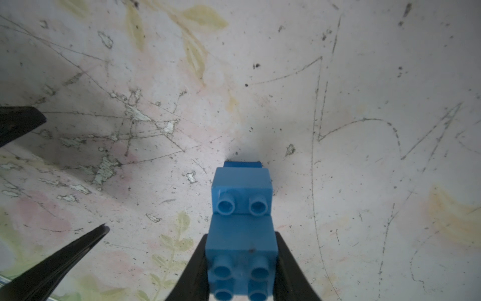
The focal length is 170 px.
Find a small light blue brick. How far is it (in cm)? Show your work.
Location: (241, 185)
Edge pixels: (211, 190), (272, 191)
Size in the image = √((272 - 211)² + (191 - 190)²) = 61 px
Real size ≈ 3.1 cm
Depth = focal length · real size / size in the image = 170 · 3.1 / 61 = 8.6 cm
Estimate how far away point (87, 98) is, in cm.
13.0
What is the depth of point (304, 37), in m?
0.111
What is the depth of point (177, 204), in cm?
16.3
